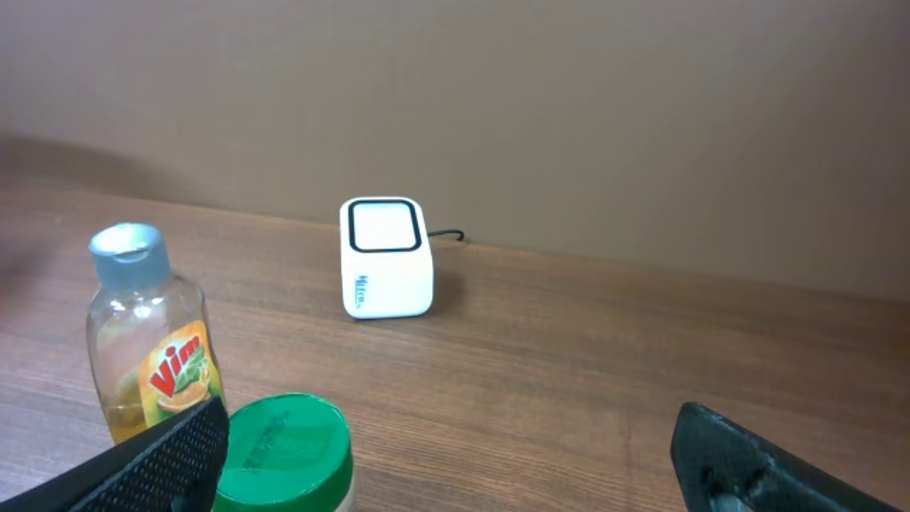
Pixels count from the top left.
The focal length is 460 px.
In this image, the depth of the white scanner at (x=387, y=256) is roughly 44.8 centimetres.
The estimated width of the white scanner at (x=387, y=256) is 8.7 centimetres.
